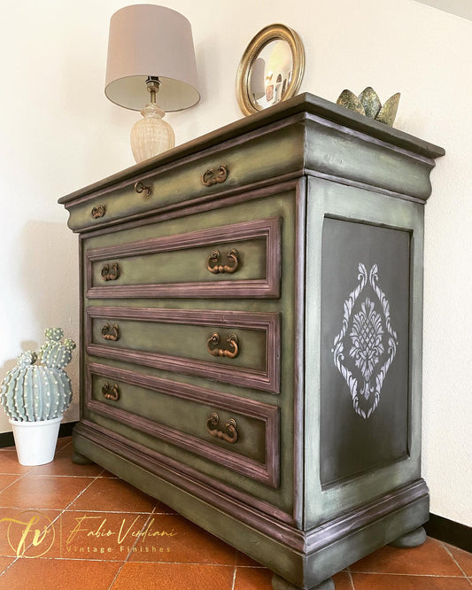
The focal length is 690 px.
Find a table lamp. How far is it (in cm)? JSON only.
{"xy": [150, 72], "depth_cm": 230.6}
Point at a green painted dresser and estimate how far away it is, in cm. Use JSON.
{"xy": [265, 335], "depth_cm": 154.7}
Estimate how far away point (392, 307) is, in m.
1.682
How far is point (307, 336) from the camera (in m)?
1.479
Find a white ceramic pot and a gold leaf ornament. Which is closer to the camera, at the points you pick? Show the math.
White ceramic pot: at (35, 440), depth ≈ 232.2 cm
Gold leaf ornament: at (371, 104), depth ≈ 166.4 cm
Depths: 166.4 < 232.2
Closer: gold leaf ornament
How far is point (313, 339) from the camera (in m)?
1.488
